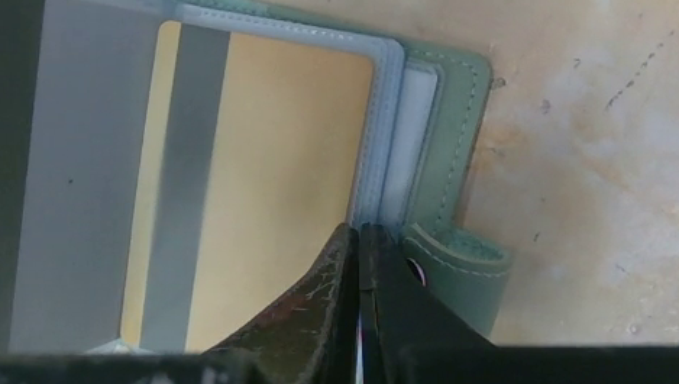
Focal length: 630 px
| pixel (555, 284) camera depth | 14 cm |
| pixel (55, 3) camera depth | 13 cm |
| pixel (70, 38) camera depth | 14 cm |
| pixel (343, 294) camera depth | 10 cm |
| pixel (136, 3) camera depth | 15 cm |
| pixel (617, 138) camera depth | 14 cm |
